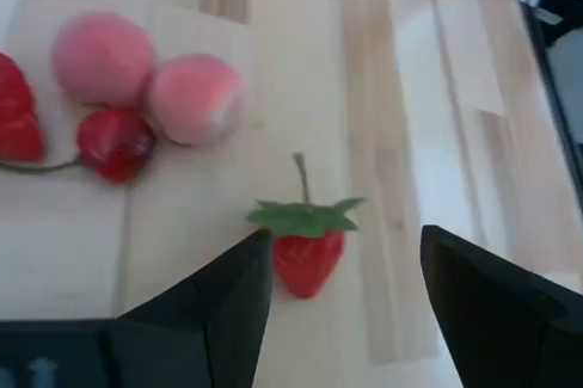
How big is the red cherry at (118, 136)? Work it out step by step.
Real span ≈ 2.3 cm
Edges: (95, 169), (136, 111)
Span in the image = √((136 - 95)² + (169 - 111)²) = 71 px
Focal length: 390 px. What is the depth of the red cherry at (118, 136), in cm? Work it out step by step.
Distance from the camera = focal length × real span / span in the image = 390 × 2.3 / 71 = 12.6 cm
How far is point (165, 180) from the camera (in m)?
0.14
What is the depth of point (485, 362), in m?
0.07
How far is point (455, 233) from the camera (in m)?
0.20
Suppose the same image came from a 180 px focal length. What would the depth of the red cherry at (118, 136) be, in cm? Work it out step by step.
Distance from the camera = focal length × real span / span in the image = 180 × 2.3 / 71 = 5.8 cm
